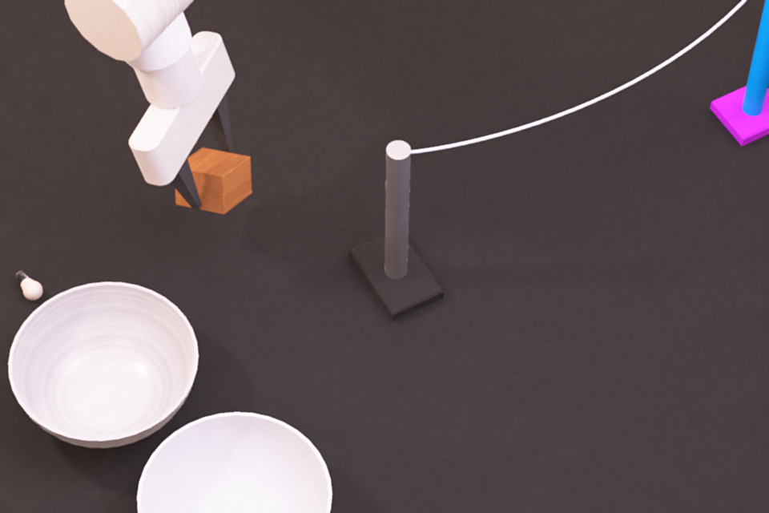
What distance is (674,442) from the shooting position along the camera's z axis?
2.13 m

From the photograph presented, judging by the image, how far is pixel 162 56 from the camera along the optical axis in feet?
6.60

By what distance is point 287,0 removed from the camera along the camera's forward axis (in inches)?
96.93

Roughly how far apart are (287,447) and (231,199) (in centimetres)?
26.5

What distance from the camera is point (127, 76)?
2394 mm

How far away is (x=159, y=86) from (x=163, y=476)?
1.206 ft

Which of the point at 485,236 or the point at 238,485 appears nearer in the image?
the point at 238,485

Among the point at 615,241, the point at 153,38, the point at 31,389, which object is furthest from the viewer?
the point at 615,241

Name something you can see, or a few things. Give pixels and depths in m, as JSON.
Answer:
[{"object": "bulb", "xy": [29, 286], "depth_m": 2.205}, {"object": "block", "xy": [219, 179], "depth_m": 2.152}]

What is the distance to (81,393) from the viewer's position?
84.63 inches

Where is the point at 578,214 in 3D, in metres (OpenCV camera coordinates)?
(0.204, -0.044, 2.289)

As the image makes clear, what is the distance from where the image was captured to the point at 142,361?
216.8cm

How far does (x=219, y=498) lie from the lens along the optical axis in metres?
2.08

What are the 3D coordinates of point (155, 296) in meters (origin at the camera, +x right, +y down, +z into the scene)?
(-0.225, 0.040, 2.141)

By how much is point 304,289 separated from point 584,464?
0.34m

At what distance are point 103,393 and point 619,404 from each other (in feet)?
1.67

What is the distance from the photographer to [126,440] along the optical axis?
2.06m

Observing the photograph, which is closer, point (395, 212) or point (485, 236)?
point (395, 212)
